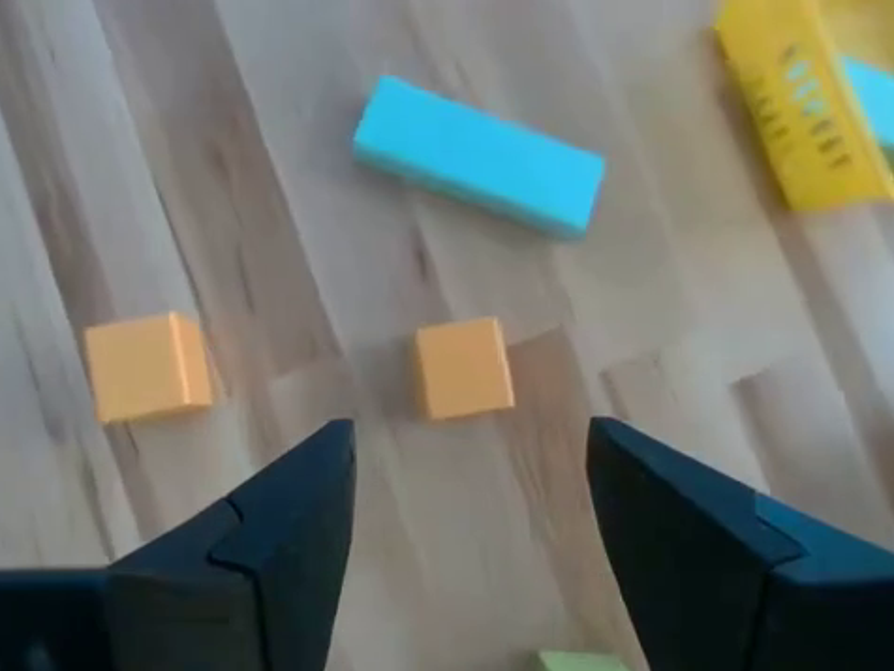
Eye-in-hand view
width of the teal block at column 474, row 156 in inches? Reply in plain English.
Around 1.2 in across.
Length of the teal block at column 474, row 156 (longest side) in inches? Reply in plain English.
3.5 in, roughly.
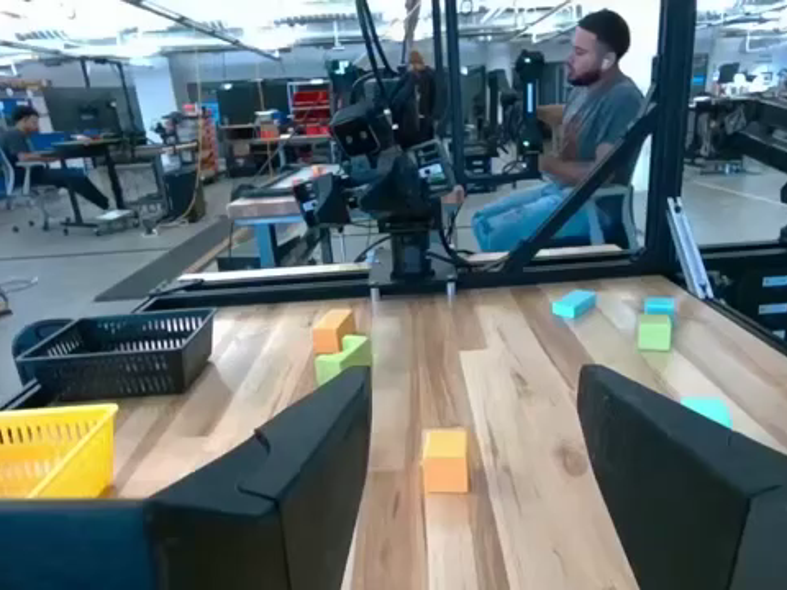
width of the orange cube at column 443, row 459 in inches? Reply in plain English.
Around 1.2 in across.
